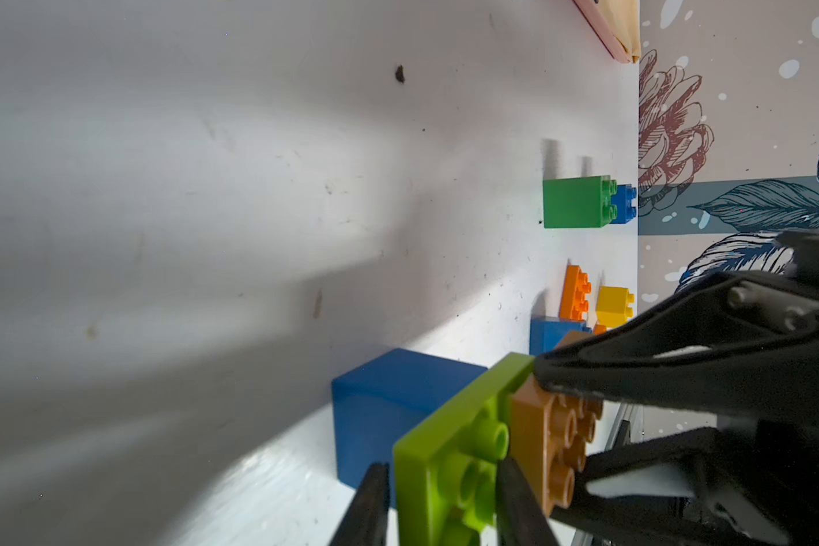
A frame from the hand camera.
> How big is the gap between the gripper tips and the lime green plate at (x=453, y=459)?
approx 0.5 inches
